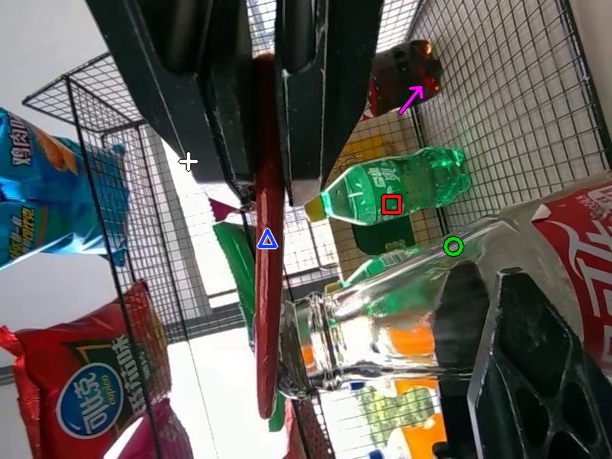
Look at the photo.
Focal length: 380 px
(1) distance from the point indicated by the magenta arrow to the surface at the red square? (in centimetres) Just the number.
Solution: 11.4
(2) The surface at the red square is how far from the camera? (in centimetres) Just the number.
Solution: 35.7
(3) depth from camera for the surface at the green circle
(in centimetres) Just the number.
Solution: 11.1
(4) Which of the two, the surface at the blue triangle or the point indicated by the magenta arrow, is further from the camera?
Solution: point indicated by the magenta arrow
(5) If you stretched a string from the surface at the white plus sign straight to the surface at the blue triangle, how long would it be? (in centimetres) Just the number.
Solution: 2.2
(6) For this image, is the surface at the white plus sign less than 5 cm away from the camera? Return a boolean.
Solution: false
